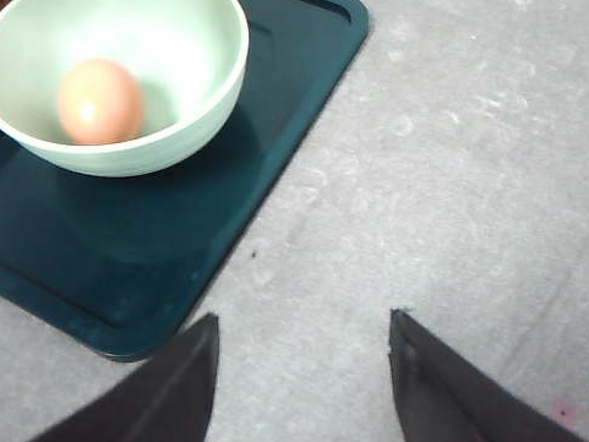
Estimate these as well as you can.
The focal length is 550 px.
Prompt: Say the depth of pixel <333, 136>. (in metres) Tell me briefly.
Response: The camera is separated from pixel <333, 136> by 0.319 m.

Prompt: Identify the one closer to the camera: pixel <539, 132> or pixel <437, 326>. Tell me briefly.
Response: Of the two, pixel <539, 132> and pixel <437, 326>, the one nearest the camera is pixel <437, 326>.

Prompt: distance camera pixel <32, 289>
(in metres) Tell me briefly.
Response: Pixel <32, 289> has a depth from the camera of 0.270 m.

